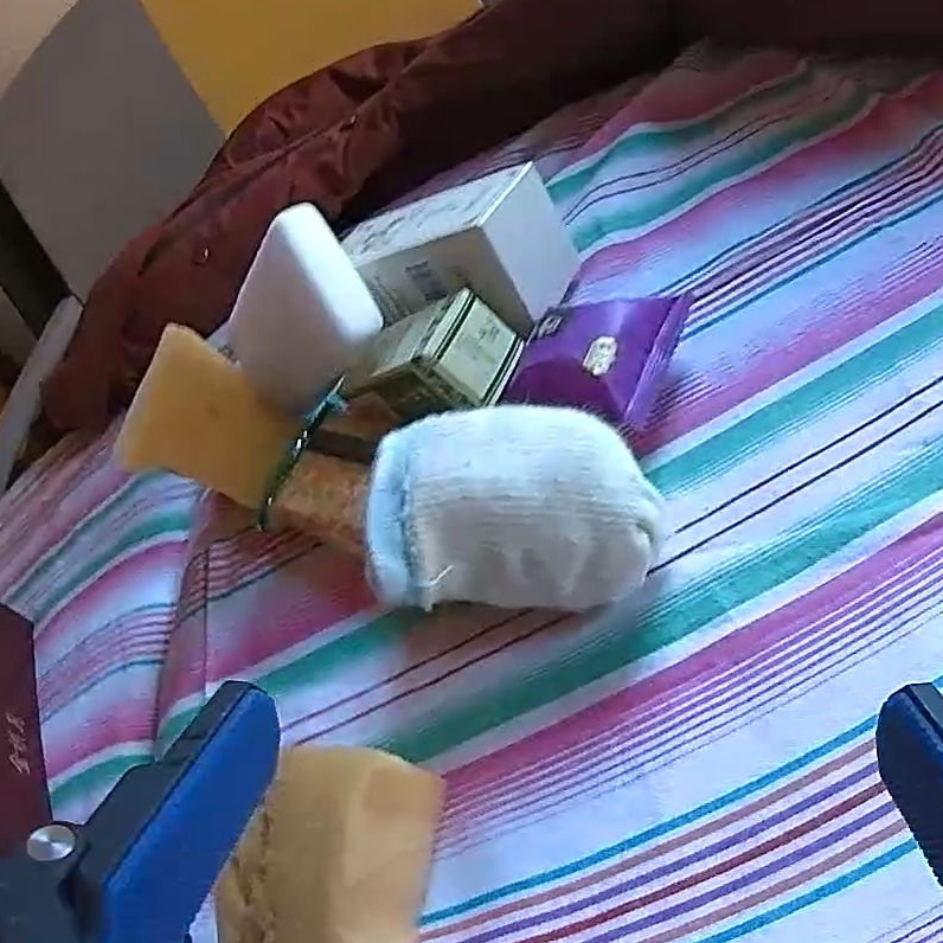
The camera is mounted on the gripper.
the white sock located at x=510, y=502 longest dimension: 0.076 m
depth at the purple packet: 0.225 m
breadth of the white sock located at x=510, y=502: 0.053 m
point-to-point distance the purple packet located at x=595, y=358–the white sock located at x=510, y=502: 0.066 m
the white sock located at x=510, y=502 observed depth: 0.180 m
